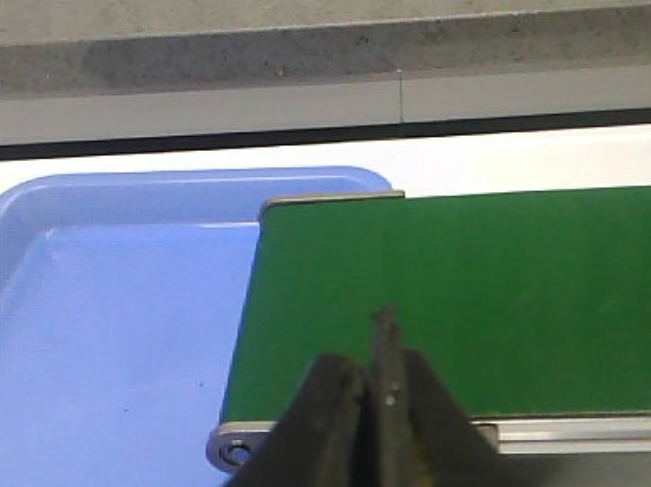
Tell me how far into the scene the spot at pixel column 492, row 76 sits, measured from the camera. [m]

0.583m, roughly.

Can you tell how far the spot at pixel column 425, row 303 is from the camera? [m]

It's 0.378m away.

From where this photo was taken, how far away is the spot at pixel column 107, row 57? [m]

I'd estimate 0.595m.

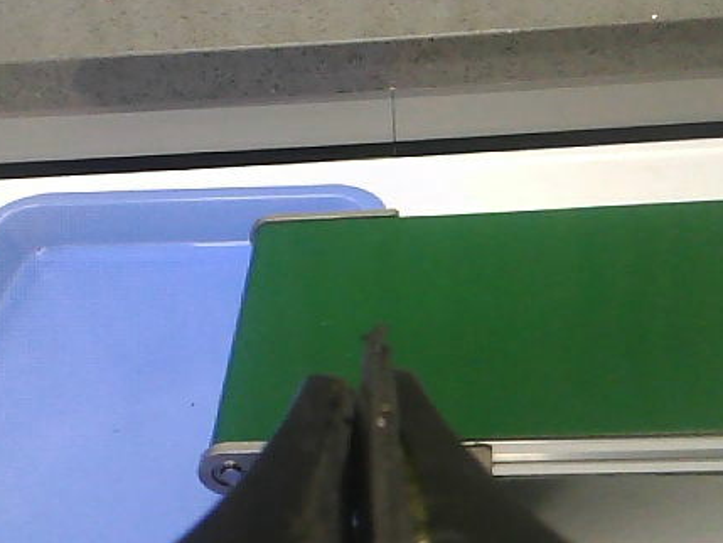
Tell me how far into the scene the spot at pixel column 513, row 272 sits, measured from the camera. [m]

0.402m, roughly.

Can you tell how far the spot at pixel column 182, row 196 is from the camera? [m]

It's 0.540m away.

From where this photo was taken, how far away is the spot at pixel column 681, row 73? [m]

I'd estimate 0.569m.

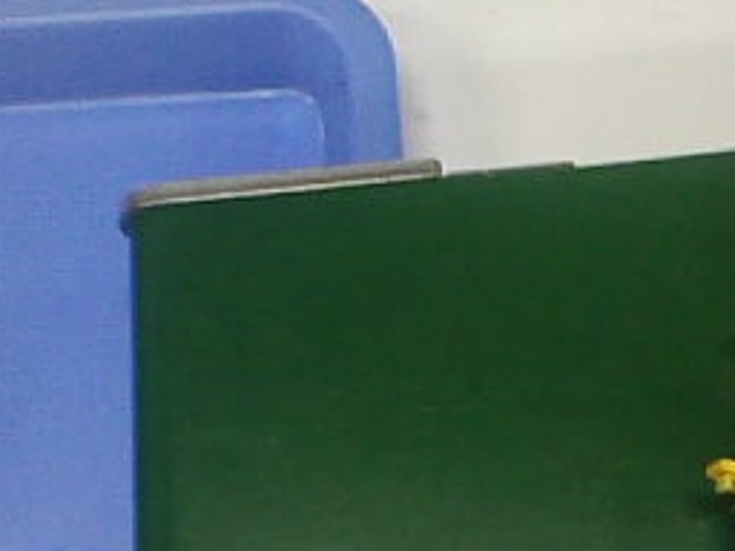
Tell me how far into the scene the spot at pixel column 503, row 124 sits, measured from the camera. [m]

0.423m, roughly.

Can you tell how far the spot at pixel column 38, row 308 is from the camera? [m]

It's 0.410m away.

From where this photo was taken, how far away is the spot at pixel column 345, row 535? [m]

I'd estimate 0.311m.

